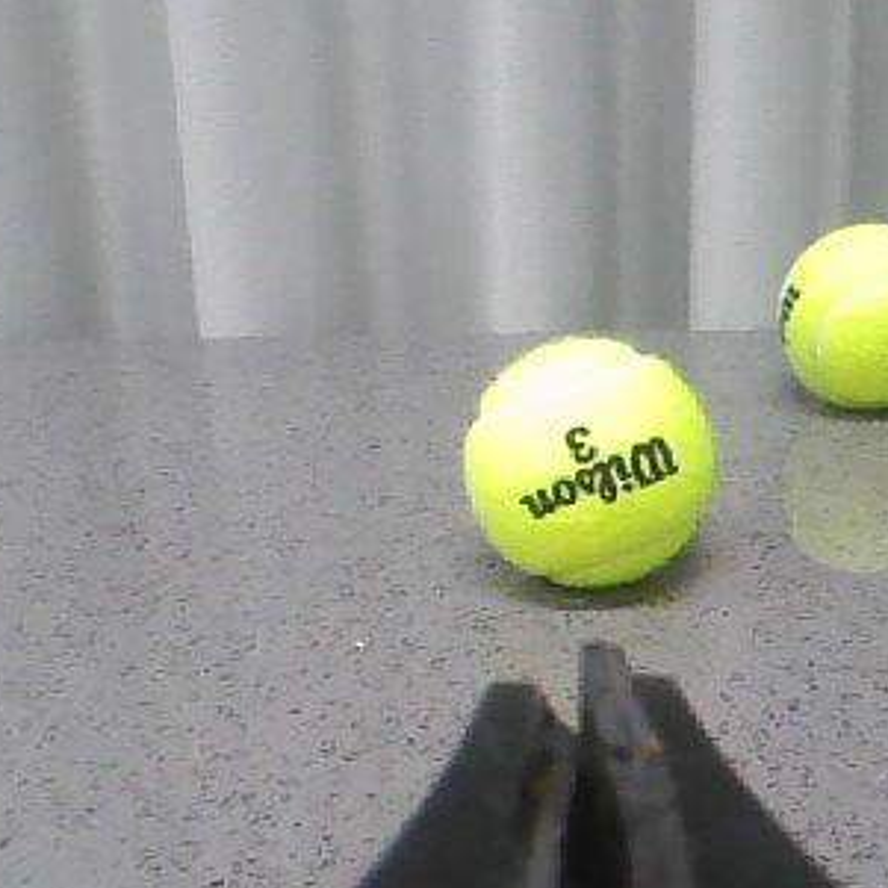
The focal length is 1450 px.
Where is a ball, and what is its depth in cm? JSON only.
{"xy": [591, 438], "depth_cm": 36.0}
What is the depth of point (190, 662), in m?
0.356
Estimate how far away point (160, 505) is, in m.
0.457
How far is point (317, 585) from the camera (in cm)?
39.7
